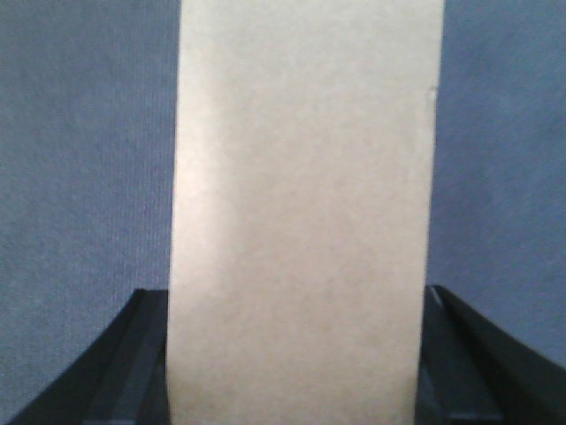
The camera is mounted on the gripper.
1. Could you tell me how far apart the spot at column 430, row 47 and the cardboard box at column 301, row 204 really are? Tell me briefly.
Close to 36 millimeters.
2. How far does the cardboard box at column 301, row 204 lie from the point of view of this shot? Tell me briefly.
It's 77 millimeters away.
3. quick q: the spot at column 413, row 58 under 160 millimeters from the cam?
yep
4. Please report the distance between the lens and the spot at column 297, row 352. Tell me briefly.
Roughly 78 millimeters from the viewpoint.
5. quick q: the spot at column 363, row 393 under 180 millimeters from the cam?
yep
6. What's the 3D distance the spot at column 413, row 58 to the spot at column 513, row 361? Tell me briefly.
About 53 millimeters, straight-line.
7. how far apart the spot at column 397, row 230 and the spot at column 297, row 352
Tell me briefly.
Estimated: 28 millimeters.
